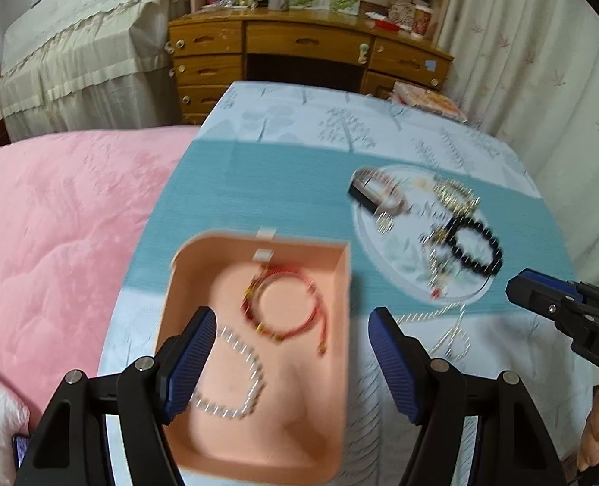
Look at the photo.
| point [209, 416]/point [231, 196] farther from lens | Point [231, 196]. |
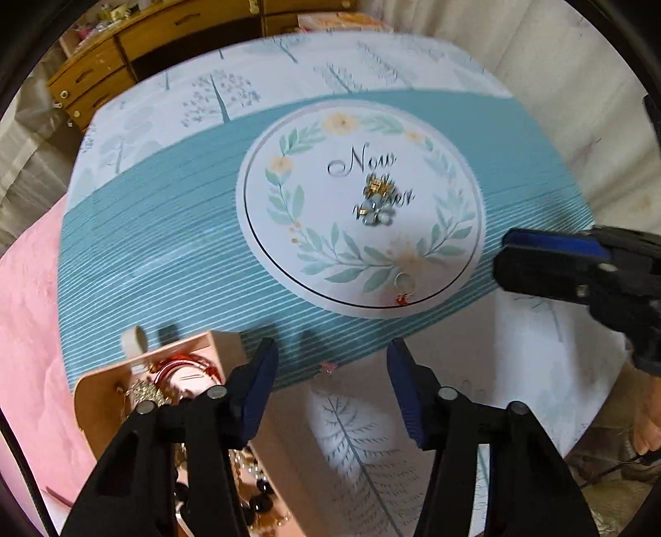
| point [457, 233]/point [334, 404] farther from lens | Point [457, 233]. |
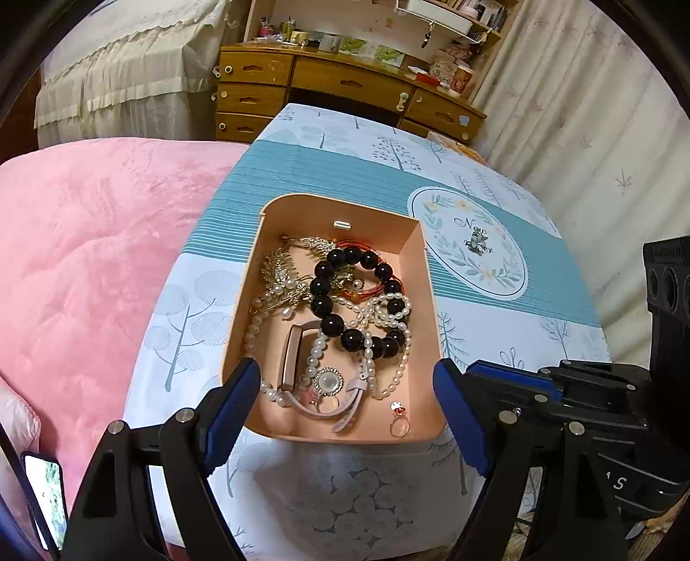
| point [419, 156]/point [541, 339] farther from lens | Point [419, 156]. |
